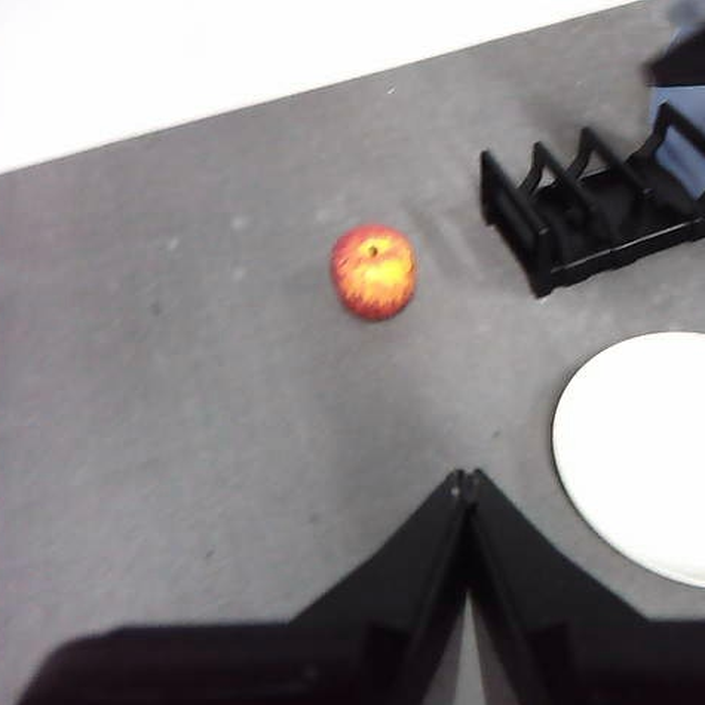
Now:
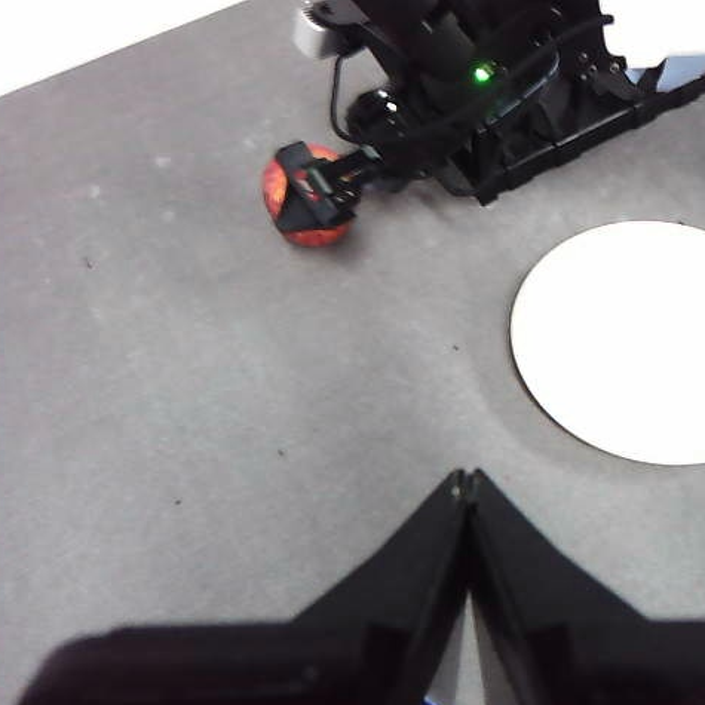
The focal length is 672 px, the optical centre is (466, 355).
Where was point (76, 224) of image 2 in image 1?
[152, 272]
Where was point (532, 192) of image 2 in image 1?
[586, 291]
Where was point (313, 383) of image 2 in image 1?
[354, 453]
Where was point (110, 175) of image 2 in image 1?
[190, 230]
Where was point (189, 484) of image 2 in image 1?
[220, 539]
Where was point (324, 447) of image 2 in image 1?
[356, 519]
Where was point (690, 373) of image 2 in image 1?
out of view
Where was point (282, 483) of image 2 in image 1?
[311, 550]
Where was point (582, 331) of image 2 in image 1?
[624, 435]
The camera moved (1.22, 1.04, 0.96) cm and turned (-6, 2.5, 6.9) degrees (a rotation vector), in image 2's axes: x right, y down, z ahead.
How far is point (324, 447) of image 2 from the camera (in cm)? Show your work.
Match in image 1: (356, 519)
Lens distortion: small
Without the rotation = (356, 519) rotated by (6, -2.5, -6.9) degrees = (344, 461)
Shift in x = 344 − 324 = 20 px
Pixels from centre = 344 − 466 = -122 px
Depth = (focal length × move right − pixels from centre × move ahead) / shift = (672 × 1.22 − (-122) × 0.96) / 20 = (819.84 − (-117.12)) / 20 = 936.96 / 20 = 46.8 cm
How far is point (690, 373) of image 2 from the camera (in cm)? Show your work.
Match in image 1: out of view, so can't triangulate
Depth by eye ≈ 46.7 cm
